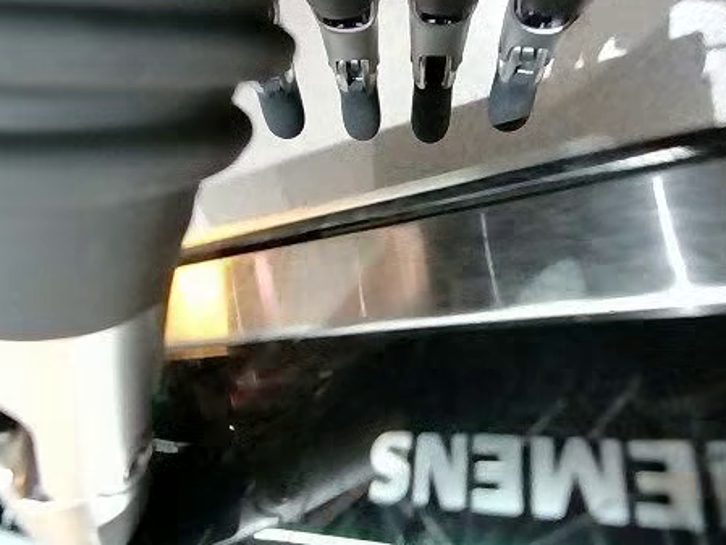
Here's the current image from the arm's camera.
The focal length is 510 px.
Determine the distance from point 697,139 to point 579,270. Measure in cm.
roughly 3.1 centimetres
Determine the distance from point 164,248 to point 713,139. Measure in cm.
roughly 9.6 centimetres
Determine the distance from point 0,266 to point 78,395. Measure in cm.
roughly 2.6 centimetres
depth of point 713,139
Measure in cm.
roughly 9.2 centimetres
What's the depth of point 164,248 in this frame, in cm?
roughly 7.0 centimetres
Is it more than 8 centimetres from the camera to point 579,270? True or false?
true
